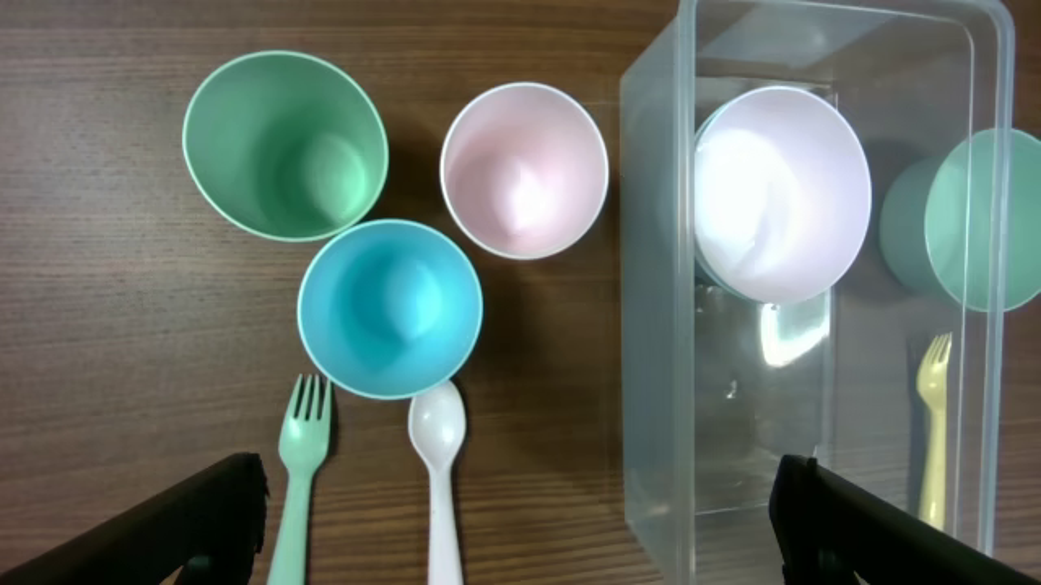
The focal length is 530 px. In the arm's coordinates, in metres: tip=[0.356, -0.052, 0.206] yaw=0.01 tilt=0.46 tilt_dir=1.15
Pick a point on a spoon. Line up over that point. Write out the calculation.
Spoon: pixel (435, 411)
Going straight down, the gripper lands at: (454, 358)
Error right in the picture: about -0.004 m
Error up in the picture: about -0.044 m
Picture right, in the arm's axes = (cos(yaw), sin(yaw)) = (cos(0.01), sin(0.01)) = (1.000, 0.010)
Picture up, in the arm's axes = (-sin(yaw), cos(yaw)) = (-0.010, 1.000)
Move = error right * picture right + error up * picture up = -0.004 * (1.000, 0.010) + (-0.044) * (-0.010, 1.000) = (-0.004, -0.044) m
Target = tip + move = (0.356, -0.052) + (-0.004, -0.044) = (0.352, -0.096) m
Distance to move = sqrt((-0.004)^2 + (-0.044)^2) = 0.044 m
Already lined up (within 0.02 m)? 0.044 >= 0.02, so no
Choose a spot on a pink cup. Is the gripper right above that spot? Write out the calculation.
Pink cup: pixel (526, 151)
Going straight down, the gripper lands at: (454, 358)
Error right in the picture: about 0.046 m
Error up in the picture: about 0.106 m
Picture right, in the arm's axes = (cos(yaw), sin(yaw)) = (cos(0.01), sin(0.01)) = (1.000, 0.010)
Picture up, in the arm's axes = (-sin(yaw), cos(yaw)) = (-0.010, 1.000)
Move = error right * picture right + error up * picture up = 0.046 * (1.000, 0.010) + 0.106 * (-0.010, 1.000) = (0.045, 0.106) m
Target = tip + move = (0.356, -0.052) + (0.045, 0.106) = (0.401, 0.054) m
Distance to move = sqrt(0.045^2 + 0.106^2) = 0.115 m
Lined up (within 0.02 m)? 0.115 >= 0.02, so no
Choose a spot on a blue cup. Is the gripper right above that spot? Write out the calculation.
Blue cup: pixel (392, 306)
Going straight down, the gripper lands at: (454, 358)
Error right in the picture: about -0.029 m
Error up in the picture: about 0.017 m
Picture right, in the arm's axes = (cos(yaw), sin(yaw)) = (cos(0.01), sin(0.01)) = (1.000, 0.010)
Picture up, in the arm's axes = (-sin(yaw), cos(yaw)) = (-0.010, 1.000)
Move = error right * picture right + error up * picture up = -0.029 * (1.000, 0.010) + 0.017 * (-0.010, 1.000) = (-0.029, 0.017) m
Target = tip + move = (0.356, -0.052) + (-0.029, 0.017) = (0.327, -0.035) m
Distance to move = sqrt((-0.029)^2 + 0.017^2) = 0.034 m
Lined up (within 0.02 m)? 0.034 >= 0.02, so no
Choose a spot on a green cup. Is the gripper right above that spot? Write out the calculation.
Green cup: pixel (283, 138)
Going straight down, the gripper lands at: (454, 358)
Error right in the picture: about -0.084 m
Error up in the picture: about 0.106 m
Picture right, in the arm's axes = (cos(yaw), sin(yaw)) = (cos(0.01), sin(0.01)) = (1.000, 0.010)
Picture up, in the arm's axes = (-sin(yaw), cos(yaw)) = (-0.010, 1.000)
Move = error right * picture right + error up * picture up = -0.084 * (1.000, 0.010) + 0.106 * (-0.010, 1.000) = (-0.085, 0.105) m
Target = tip + move = (0.356, -0.052) + (-0.085, 0.105) = (0.271, 0.053) m
Distance to move = sqrt((-0.085)^2 + 0.105^2) = 0.135 m
Lined up (within 0.02 m)? 0.135 >= 0.02, so no
